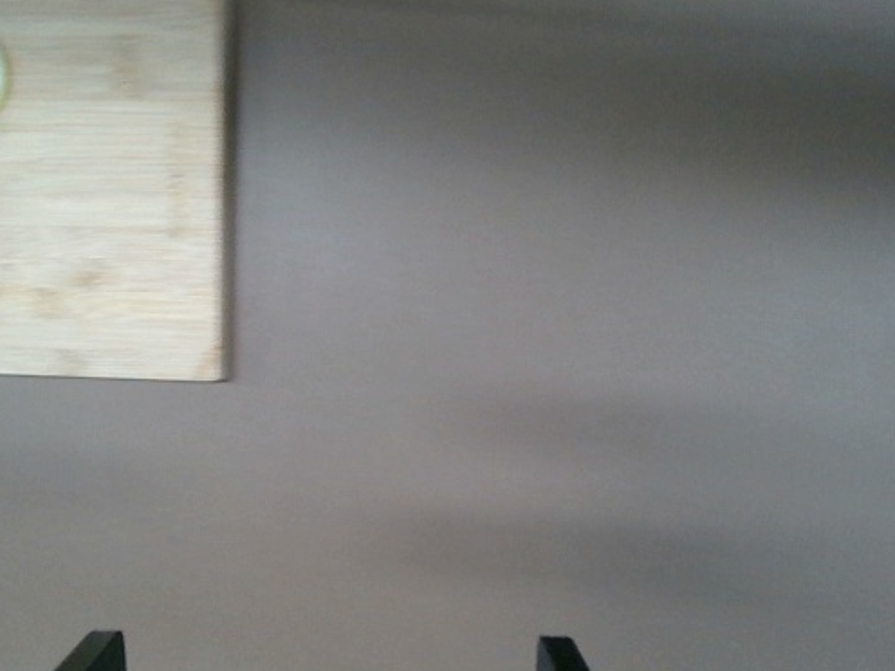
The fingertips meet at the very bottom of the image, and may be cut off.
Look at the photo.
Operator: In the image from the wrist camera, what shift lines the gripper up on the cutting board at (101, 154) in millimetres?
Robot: Left 159 millimeters, up 176 millimeters.
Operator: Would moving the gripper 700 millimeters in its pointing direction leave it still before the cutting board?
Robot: No.
